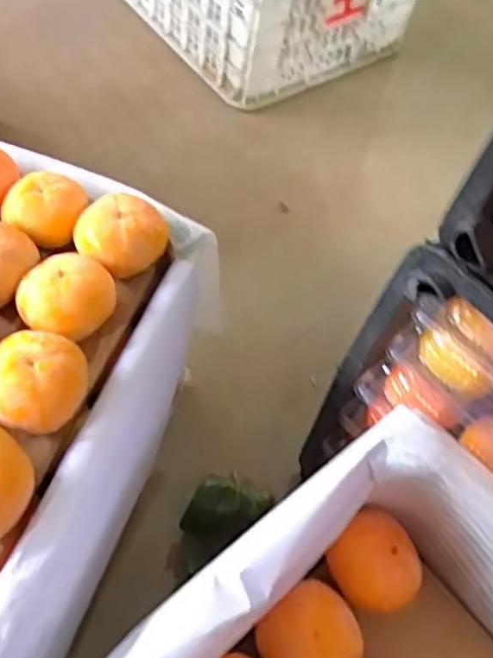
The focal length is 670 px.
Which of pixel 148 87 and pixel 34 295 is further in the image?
pixel 148 87

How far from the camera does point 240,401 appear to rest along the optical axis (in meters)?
0.71

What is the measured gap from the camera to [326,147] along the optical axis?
874 millimetres

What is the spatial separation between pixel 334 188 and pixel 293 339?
0.22 metres

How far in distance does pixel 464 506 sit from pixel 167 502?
327 mm

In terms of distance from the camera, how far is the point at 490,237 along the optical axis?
372 mm

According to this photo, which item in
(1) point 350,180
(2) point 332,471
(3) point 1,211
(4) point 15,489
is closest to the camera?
(4) point 15,489

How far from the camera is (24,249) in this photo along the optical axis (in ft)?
1.42

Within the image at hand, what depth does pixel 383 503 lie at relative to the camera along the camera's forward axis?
48.7cm

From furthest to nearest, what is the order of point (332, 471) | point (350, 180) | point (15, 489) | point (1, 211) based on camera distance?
point (350, 180)
point (1, 211)
point (332, 471)
point (15, 489)

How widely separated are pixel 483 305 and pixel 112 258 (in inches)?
9.06

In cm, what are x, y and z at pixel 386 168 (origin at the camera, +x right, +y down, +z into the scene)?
(17.9, -20.7, 86.6)

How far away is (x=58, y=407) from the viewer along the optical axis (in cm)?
38.7

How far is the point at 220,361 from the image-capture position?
0.71m

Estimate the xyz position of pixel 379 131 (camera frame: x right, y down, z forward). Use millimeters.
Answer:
(178, -266, 897)

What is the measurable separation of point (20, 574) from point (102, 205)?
23.9cm

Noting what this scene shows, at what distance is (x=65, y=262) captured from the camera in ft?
1.42

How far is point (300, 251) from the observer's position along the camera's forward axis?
2.638 feet

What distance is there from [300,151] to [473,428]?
48.9 centimetres

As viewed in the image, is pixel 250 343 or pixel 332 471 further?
pixel 250 343

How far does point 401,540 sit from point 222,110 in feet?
2.02

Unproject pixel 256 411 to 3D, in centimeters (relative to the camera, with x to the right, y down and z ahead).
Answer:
(0.9, 8.3, 70.9)
